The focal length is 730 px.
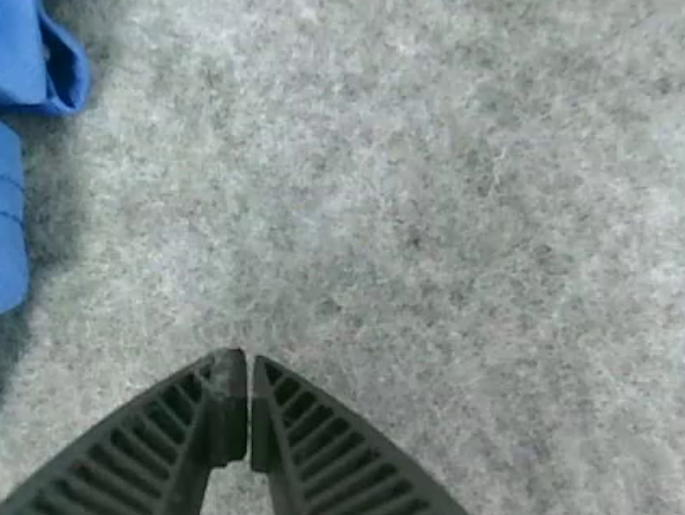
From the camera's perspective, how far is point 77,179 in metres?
0.138

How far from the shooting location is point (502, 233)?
14.1 centimetres

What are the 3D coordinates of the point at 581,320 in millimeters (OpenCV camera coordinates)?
(45, 12, 140)

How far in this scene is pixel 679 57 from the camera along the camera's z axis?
0.145 meters

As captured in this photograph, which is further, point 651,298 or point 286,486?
point 651,298

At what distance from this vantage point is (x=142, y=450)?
0.101m

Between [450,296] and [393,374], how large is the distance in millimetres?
18

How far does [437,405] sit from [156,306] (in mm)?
56

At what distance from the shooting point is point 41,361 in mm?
135

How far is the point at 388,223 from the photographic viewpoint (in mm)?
140

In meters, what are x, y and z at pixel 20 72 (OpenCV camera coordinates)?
(-0.056, -0.032, 0.124)

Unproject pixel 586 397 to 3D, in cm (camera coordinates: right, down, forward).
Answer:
(4.5, 2.6, 13.9)

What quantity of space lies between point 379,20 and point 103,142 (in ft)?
0.192

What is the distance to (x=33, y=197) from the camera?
5.44 inches

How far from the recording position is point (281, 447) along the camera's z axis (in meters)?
0.105

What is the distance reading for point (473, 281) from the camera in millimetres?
140

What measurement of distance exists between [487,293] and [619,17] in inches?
2.34

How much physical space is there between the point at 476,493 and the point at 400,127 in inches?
2.74

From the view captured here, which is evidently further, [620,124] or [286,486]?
[620,124]

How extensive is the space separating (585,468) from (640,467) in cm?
1.0

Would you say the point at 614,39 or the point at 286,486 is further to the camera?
the point at 614,39
